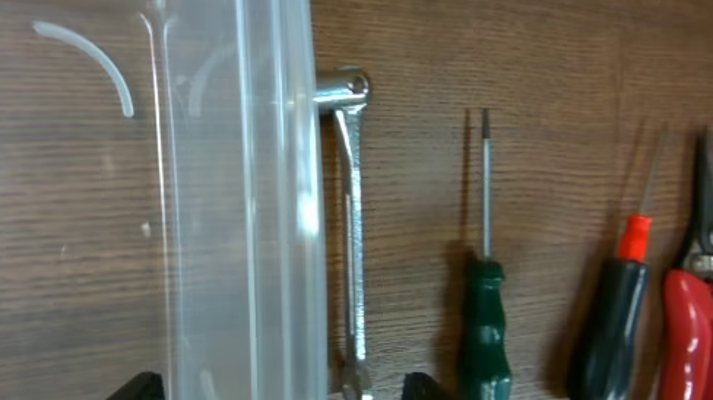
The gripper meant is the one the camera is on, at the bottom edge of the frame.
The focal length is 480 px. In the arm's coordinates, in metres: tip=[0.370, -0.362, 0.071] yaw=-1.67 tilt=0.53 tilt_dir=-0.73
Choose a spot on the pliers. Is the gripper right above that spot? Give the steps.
Pliers: at (706, 297)
Where the gripper would land: (210, 313)
Offset right in the picture ~ 0.245 m
Offset up in the picture ~ -0.003 m
Picture right, in the arm's axes = (cos(yaw), sin(yaw)) = (cos(-1.67), sin(-1.67)) = (-0.099, -0.995)
Picture up, in the arm's axes = (-sin(yaw), cos(yaw)) = (0.995, -0.099)
Move = offset right * picture right + offset up * picture up = 0.245 * (-0.099, -0.995) + (-0.003) * (0.995, -0.099) = (-0.027, -0.243) m
New position = tip + move = (0.370, -0.362) + (-0.027, -0.243) = (0.343, -0.605) m
Distance to move = sqrt((-0.027)**2 + (-0.243)**2) = 0.244 m
Lined up (within 0.02 m)? 0.244 >= 0.02, so no
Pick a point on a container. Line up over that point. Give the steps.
Container: at (70, 243)
Where the gripper would land: (210, 313)
Offset right in the picture ~ -0.047 m
Offset up in the picture ~ 0.026 m
Picture right, in the arm's axes = (cos(yaw), sin(yaw)) = (cos(-1.67), sin(-1.67)) = (-0.099, -0.995)
Picture up, in the arm's axes = (-sin(yaw), cos(yaw)) = (0.995, -0.099)
Move = offset right * picture right + offset up * picture up = -0.047 * (-0.099, -0.995) + 0.026 * (0.995, -0.099) = (0.031, 0.044) m
New position = tip + move = (0.370, -0.362) + (0.031, 0.044) = (0.401, -0.318) m
Distance to move = sqrt(0.031**2 + 0.044**2) = 0.054 m
Lined up to begin with (within 0.02 m)? 0.054 >= 0.02, so no
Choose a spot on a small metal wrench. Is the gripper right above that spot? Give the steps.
Small metal wrench: at (342, 89)
Where the gripper would land: (210, 313)
Offset right in the picture ~ 0.043 m
Offset up in the picture ~ 0.081 m
Picture right, in the arm's axes = (cos(yaw), sin(yaw)) = (cos(-1.67), sin(-1.67)) = (-0.099, -0.995)
Picture up, in the arm's axes = (-sin(yaw), cos(yaw)) = (0.995, -0.099)
Move = offset right * picture right + offset up * picture up = 0.043 * (-0.099, -0.995) + 0.081 * (0.995, -0.099) = (0.076, -0.051) m
New position = tip + move = (0.370, -0.362) + (0.076, -0.051) = (0.446, -0.413) m
Distance to move = sqrt(0.076**2 + (-0.051)**2) = 0.092 m
Lined up (within 0.02 m)? 0.092 >= 0.02, so no
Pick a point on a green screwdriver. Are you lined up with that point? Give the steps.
Green screwdriver: at (482, 359)
Where the gripper would land: (210, 313)
Offset right in the picture ~ 0.109 m
Offset up in the picture ~ -0.022 m
Picture right, in the arm's axes = (cos(yaw), sin(yaw)) = (cos(-1.67), sin(-1.67)) = (-0.099, -0.995)
Picture up, in the arm's axes = (-sin(yaw), cos(yaw)) = (0.995, -0.099)
Move = offset right * picture right + offset up * picture up = 0.109 * (-0.099, -0.995) + (-0.022) * (0.995, -0.099) = (-0.033, -0.106) m
New position = tip + move = (0.370, -0.362) + (-0.033, -0.106) = (0.337, -0.468) m
Distance to move = sqrt((-0.033)**2 + (-0.106)**2) = 0.111 m
Lined up (within 0.02 m)? 0.111 >= 0.02, so no
